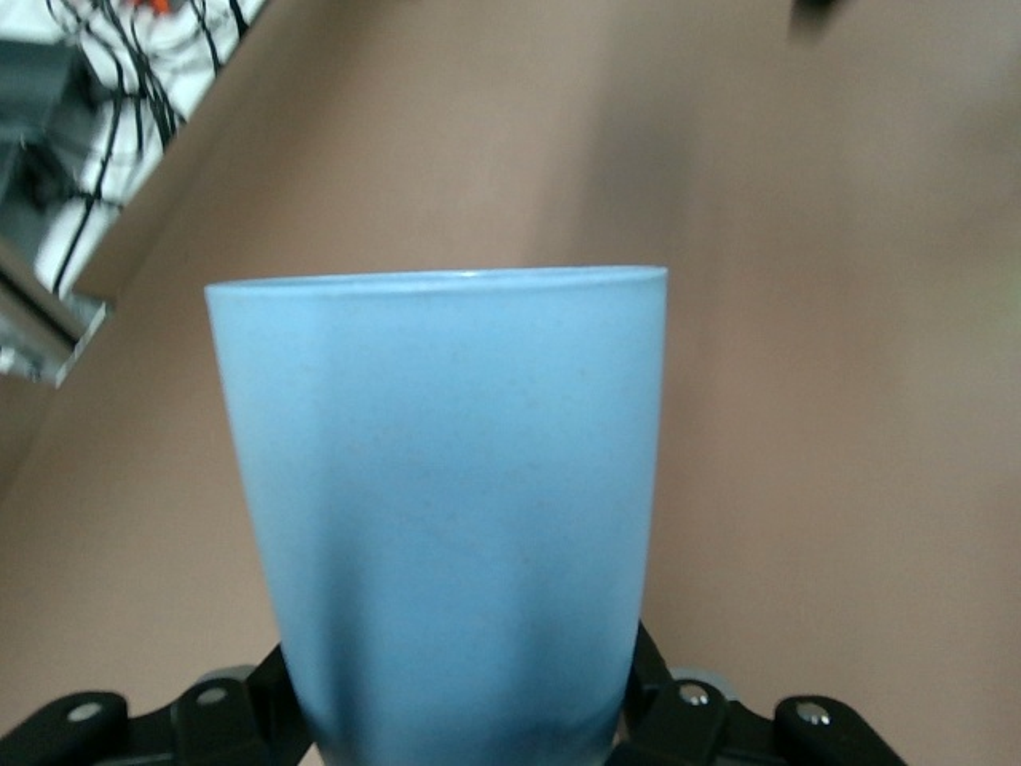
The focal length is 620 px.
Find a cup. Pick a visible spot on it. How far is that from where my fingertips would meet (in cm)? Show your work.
Where the fingertips would meet: pixel (476, 623), depth ≈ 16.4 cm
Cup: pixel (444, 430), depth ≈ 8.4 cm
Ahead = object depth - fingertip depth = 8.4 - 16.4 = -8.0 cm
Right of the fingertips ≈ 0.1 cm
Down from the fingertips ≈ -5.7 cm
Total distance = √(ahead² + right² + down²) = √((-8.0)² + 0.1² + (-5.7)²) = 9.8 cm
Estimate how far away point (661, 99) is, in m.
0.677
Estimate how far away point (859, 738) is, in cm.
9.7
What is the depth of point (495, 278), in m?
0.079
